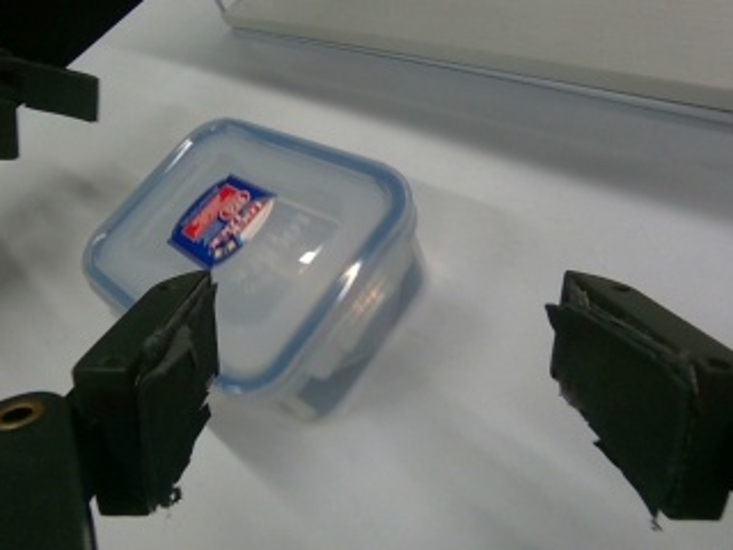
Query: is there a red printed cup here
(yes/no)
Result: No.
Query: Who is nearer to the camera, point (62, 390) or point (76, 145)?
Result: point (62, 390)
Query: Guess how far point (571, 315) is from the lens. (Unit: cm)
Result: 9.1
